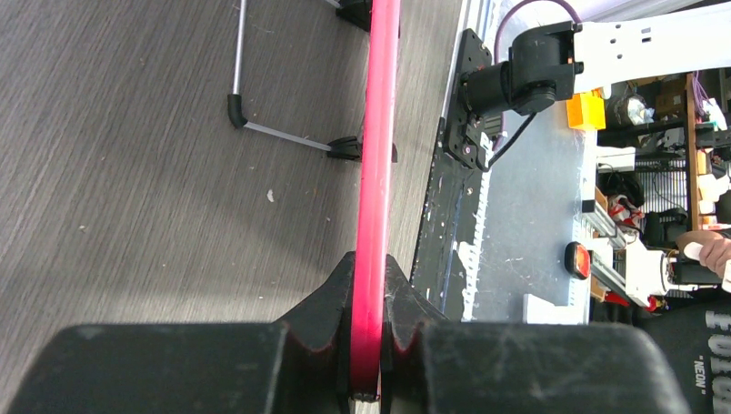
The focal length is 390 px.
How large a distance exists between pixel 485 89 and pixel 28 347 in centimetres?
50.1

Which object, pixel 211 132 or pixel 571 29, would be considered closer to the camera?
pixel 211 132

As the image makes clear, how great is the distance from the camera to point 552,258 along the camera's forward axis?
713 millimetres

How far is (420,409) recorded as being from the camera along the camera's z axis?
33mm

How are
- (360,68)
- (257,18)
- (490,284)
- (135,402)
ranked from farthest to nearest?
(490,284)
(360,68)
(257,18)
(135,402)

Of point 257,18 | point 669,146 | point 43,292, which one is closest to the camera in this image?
point 43,292

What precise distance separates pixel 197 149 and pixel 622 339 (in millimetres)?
298

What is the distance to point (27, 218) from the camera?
0.22 meters

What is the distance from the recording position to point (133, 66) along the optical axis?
10.40 inches

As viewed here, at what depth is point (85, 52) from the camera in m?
0.25

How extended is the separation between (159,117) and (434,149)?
317 mm

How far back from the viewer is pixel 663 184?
3491 mm

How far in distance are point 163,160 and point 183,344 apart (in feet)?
0.89

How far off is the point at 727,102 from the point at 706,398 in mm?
3206

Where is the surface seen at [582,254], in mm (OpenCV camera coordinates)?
(422, 92, 751)

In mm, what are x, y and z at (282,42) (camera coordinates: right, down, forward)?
(-73, -144, 347)

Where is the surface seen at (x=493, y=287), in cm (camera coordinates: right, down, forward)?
(18.5, 11.6, 56.2)

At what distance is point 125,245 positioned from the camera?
0.25 metres

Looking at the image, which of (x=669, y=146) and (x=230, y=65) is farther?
(x=669, y=146)

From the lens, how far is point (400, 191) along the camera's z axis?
0.44 meters

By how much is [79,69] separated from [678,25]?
51.5cm

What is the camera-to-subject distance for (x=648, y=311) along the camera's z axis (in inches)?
41.33

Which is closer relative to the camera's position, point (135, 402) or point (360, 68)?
point (135, 402)
